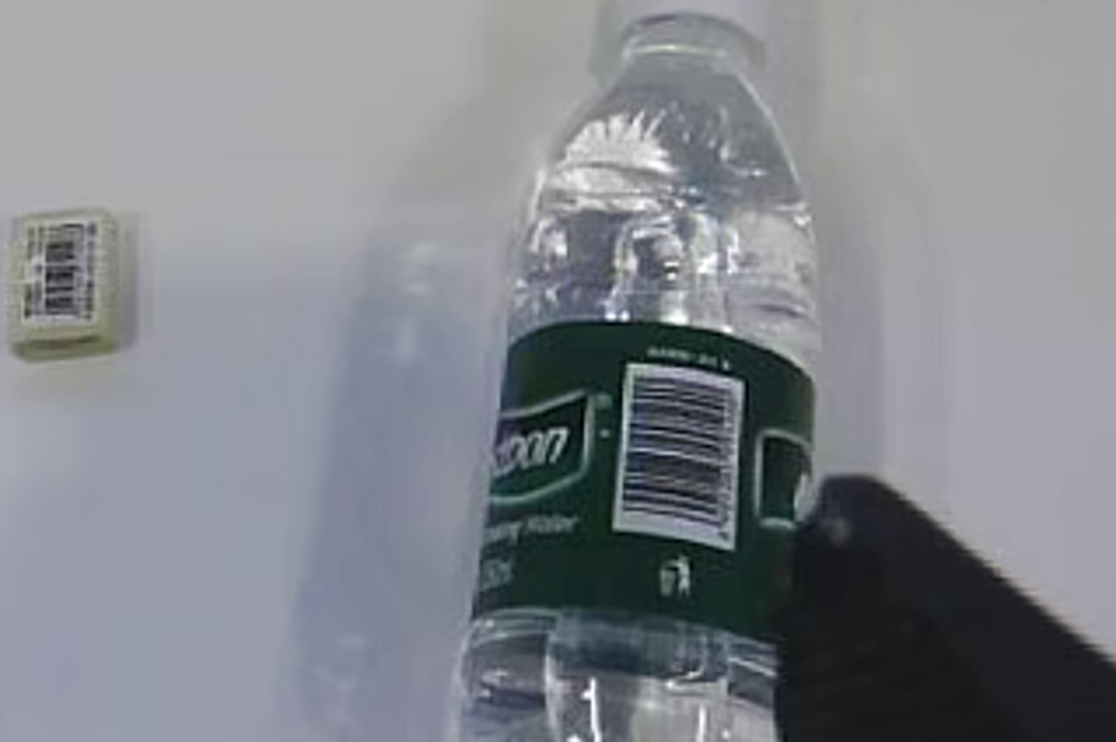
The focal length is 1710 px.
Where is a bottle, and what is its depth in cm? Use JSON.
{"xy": [655, 435], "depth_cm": 30.2}
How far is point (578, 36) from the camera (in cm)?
41.1
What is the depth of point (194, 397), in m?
0.38
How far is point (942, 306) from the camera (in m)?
0.37
